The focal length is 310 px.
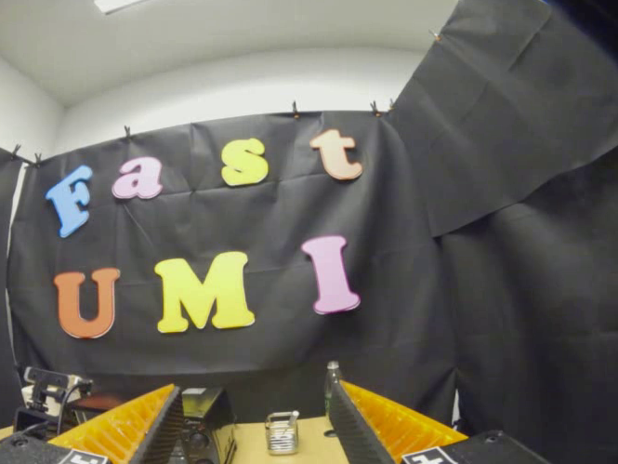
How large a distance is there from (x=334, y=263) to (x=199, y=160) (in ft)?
2.625

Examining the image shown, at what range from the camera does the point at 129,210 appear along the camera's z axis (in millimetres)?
1138

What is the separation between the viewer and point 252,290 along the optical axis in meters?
1.035

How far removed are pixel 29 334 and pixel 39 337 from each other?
0.066 m

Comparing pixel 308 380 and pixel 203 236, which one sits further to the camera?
pixel 203 236

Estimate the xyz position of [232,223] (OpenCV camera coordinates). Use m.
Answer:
(-0.301, -0.041, 1.166)

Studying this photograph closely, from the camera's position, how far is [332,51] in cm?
237.3

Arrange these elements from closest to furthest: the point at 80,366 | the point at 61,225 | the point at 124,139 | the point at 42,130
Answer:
1. the point at 80,366
2. the point at 61,225
3. the point at 124,139
4. the point at 42,130

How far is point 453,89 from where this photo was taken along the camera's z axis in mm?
921

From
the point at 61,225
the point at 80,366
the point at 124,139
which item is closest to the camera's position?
the point at 80,366

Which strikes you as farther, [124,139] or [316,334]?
[124,139]

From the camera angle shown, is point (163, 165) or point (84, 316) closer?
point (84, 316)

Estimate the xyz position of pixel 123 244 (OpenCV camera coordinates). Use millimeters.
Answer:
(-758, 36, 1059)

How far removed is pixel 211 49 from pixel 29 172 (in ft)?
6.660

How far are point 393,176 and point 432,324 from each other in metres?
0.692

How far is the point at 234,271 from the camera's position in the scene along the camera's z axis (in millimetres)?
1067

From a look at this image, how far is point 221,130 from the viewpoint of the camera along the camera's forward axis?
135.9cm

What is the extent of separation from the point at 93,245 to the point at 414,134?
1504 mm

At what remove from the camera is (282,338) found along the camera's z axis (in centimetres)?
94.6

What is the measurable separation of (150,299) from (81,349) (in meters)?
0.390

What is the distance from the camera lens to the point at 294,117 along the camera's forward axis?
1449 mm

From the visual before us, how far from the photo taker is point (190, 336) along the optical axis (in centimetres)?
93.1

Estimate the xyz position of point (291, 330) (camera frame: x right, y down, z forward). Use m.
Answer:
(-0.052, 0.375, 0.958)
